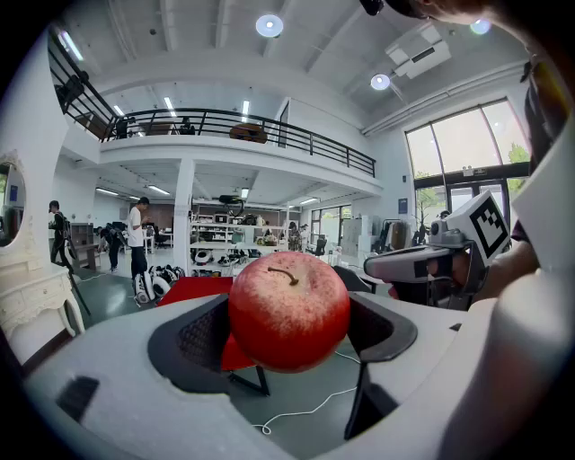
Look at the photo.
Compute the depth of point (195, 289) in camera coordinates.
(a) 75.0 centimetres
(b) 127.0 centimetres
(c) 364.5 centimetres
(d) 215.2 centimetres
(a) 75.0 centimetres

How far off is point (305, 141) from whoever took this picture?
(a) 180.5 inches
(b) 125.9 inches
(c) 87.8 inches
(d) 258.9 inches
(b) 125.9 inches

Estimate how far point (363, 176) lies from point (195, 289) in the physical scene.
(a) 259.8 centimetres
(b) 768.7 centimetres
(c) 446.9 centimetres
(c) 446.9 centimetres

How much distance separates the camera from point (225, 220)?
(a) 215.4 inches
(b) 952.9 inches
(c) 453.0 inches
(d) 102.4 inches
(d) 102.4 inches

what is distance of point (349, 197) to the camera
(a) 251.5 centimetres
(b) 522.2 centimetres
(b) 522.2 centimetres

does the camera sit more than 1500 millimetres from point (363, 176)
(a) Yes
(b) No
(a) Yes

